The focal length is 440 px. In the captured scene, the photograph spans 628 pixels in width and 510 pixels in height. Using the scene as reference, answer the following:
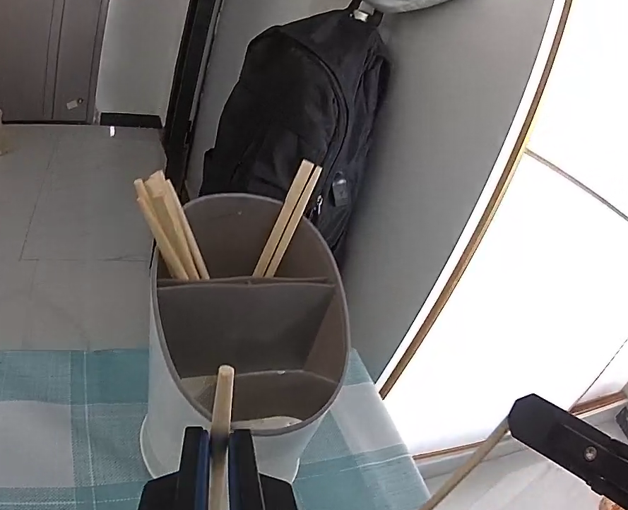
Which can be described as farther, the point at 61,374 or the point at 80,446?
the point at 61,374

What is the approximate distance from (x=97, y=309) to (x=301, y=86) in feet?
2.54

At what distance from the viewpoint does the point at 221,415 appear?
0.12 metres

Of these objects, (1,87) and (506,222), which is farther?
(1,87)

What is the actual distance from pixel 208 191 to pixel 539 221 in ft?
1.55

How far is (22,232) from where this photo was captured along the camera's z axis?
111.3 cm

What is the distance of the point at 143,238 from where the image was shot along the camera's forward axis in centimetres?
127.8

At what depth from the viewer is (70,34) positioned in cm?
185.3

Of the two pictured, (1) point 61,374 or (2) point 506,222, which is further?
(2) point 506,222

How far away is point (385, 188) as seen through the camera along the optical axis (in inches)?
21.06

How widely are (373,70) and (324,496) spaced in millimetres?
445

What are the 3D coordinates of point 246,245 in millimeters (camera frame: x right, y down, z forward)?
(-40, -6, 262)

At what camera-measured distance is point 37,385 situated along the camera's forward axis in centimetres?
27.6

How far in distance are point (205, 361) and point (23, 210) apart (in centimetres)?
133.5

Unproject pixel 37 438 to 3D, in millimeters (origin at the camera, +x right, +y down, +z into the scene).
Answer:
(-190, 124, 238)

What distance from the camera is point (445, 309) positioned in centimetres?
48.3

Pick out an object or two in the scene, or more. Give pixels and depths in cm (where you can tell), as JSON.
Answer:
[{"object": "black backpack", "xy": [300, 122], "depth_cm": 45.8}, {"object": "wooden chopstick", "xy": [217, 477]}, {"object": "utensil holder", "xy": [251, 349], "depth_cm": 25.6}]

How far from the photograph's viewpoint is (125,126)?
7.388 ft
